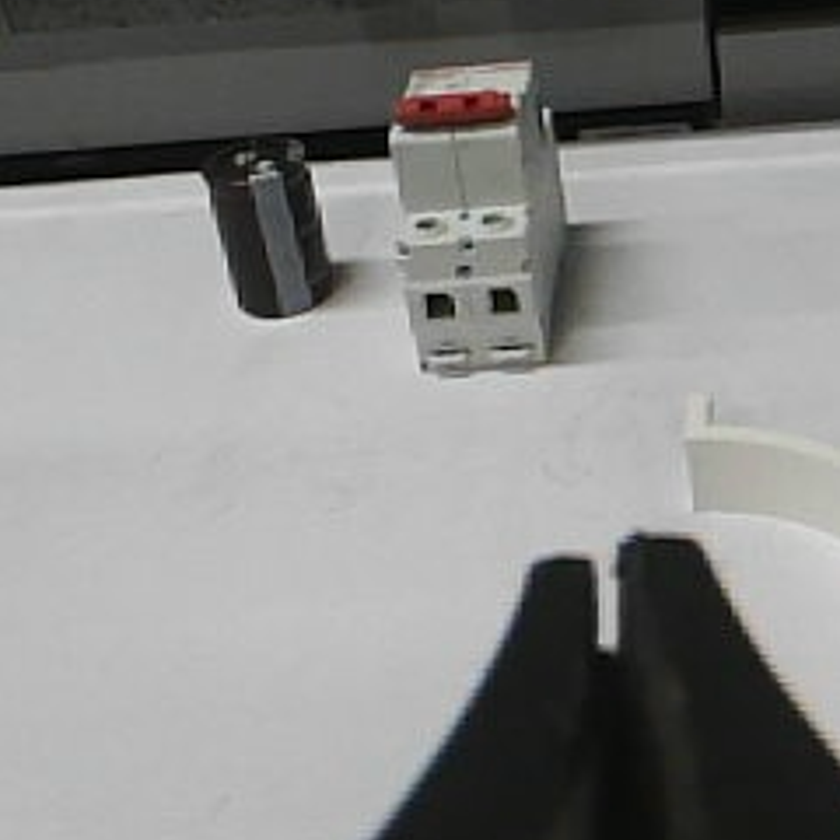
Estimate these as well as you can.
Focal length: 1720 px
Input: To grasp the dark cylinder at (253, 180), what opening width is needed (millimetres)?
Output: Approx. 28 millimetres
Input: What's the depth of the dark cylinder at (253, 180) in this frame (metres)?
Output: Approx. 0.49 metres
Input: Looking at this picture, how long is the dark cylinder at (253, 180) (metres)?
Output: Approx. 0.05 metres
